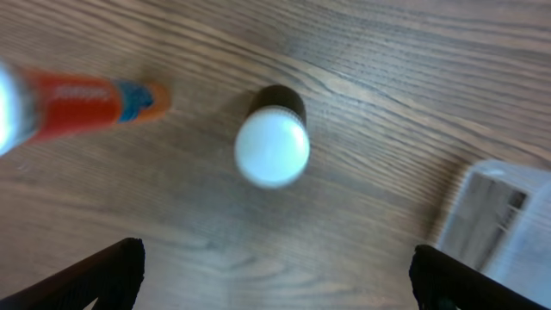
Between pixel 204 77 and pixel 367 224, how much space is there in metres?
0.175

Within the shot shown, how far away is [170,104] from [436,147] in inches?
8.26

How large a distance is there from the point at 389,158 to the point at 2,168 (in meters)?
0.312

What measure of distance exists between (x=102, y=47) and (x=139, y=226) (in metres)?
0.144

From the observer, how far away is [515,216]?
0.537 feet

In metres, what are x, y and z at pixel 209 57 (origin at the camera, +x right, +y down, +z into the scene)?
(-0.050, -0.073, 0.207)

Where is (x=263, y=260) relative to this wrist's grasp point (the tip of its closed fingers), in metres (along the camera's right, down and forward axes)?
(-0.010, 0.056, 0.144)

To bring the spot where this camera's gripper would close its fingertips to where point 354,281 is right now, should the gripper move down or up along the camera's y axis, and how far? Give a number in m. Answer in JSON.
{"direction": "down", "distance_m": 0.076}

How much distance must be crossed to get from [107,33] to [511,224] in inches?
11.70

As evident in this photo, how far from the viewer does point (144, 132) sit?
0.716ft

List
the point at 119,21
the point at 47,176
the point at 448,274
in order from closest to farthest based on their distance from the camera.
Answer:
the point at 448,274 → the point at 119,21 → the point at 47,176

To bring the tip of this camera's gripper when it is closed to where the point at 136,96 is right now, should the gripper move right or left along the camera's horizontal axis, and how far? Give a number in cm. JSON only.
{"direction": "left", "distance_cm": 8.2}

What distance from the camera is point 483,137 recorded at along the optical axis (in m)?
0.217

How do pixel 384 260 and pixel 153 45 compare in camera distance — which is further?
pixel 384 260

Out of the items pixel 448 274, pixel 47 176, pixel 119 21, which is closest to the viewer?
pixel 448 274

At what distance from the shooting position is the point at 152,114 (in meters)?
0.192

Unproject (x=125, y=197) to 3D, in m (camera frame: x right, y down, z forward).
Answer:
(-0.125, 0.034, 0.229)

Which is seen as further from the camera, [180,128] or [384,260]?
[384,260]

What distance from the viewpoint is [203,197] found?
0.228 metres

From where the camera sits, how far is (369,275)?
241 mm

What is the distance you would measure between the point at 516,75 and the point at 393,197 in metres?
0.128

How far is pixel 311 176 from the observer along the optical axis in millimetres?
224

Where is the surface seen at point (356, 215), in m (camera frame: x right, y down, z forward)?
(0.066, 0.049, 0.230)

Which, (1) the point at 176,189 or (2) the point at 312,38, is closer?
(2) the point at 312,38

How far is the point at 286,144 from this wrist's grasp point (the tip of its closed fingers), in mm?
40

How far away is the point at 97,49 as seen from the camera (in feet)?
0.677

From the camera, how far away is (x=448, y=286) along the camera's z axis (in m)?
0.075
